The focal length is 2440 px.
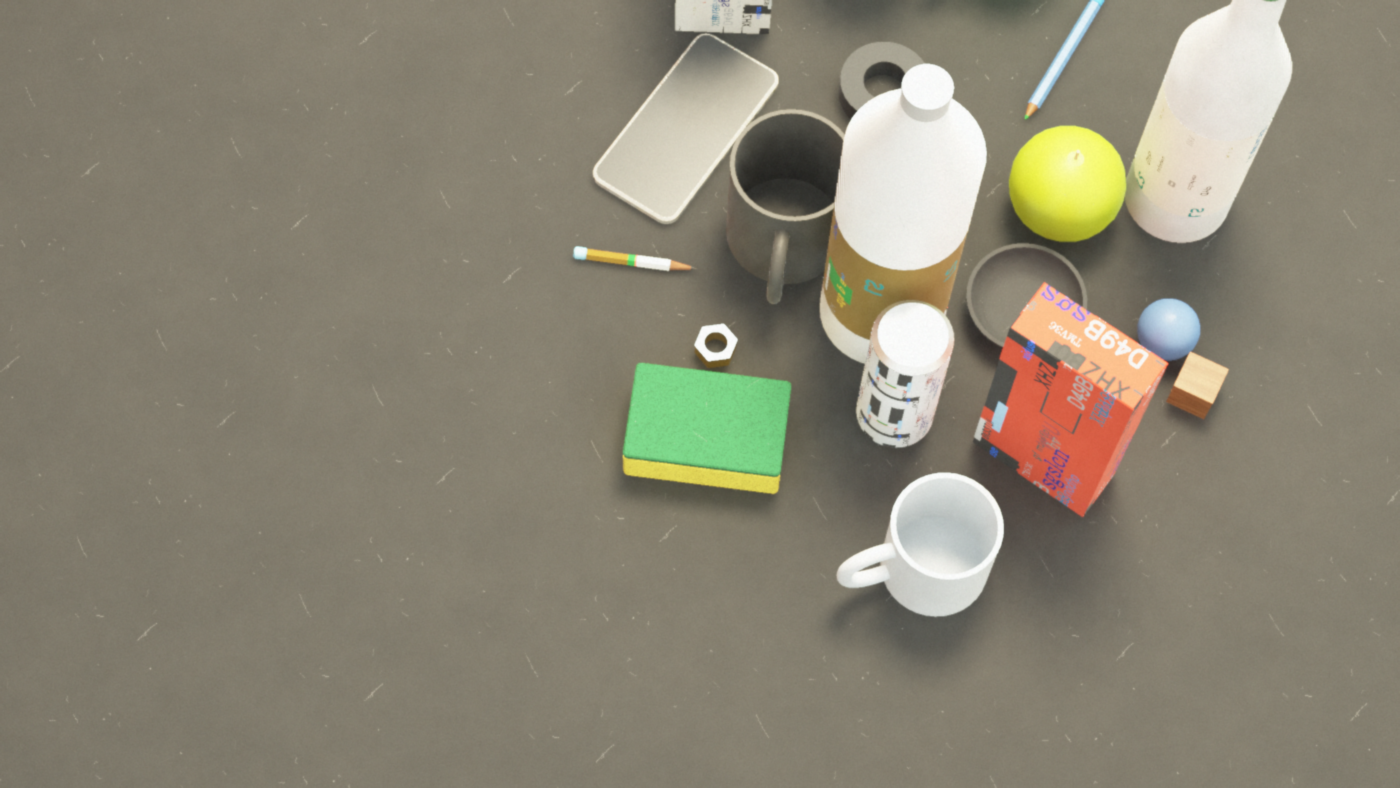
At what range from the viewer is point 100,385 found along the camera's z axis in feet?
5.535

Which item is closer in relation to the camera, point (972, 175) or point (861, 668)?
point (972, 175)

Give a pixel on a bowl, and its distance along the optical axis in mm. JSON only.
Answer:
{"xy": [1016, 285], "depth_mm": 1725}

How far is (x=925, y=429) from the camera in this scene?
166.5cm

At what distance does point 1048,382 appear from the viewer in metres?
1.531

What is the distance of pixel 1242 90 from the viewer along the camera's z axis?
1560 mm

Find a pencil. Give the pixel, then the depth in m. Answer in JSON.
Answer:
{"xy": [1063, 56], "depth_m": 1.792}

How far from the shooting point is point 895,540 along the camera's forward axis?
61.82 inches

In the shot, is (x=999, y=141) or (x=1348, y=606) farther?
(x=999, y=141)

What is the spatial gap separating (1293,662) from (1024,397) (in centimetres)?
26.2

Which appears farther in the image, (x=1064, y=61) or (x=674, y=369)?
(x=1064, y=61)

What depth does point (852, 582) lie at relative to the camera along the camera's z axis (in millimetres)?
1605

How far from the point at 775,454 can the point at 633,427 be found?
3.82 inches

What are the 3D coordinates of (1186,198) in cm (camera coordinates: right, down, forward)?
(33.6, -13.5, 168.4)

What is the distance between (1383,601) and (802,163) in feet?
1.638

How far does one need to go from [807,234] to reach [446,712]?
0.401 metres

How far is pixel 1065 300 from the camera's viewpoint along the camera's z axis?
4.965ft

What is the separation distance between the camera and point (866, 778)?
5.213 feet

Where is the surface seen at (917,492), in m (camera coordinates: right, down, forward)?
(0.143, 0.065, 1.601)
